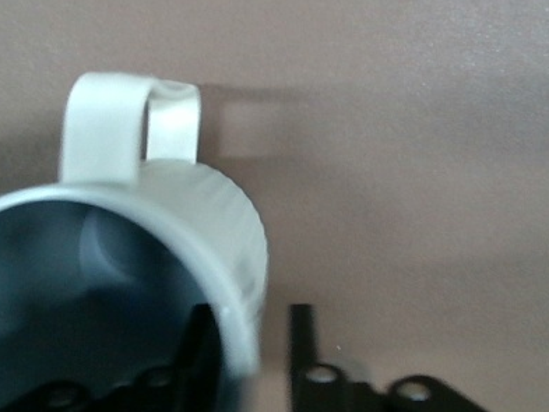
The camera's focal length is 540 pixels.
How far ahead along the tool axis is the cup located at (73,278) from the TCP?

around 0.7 inches

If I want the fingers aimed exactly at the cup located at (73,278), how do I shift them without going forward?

2.4 inches to the left, then 0.4 inches up

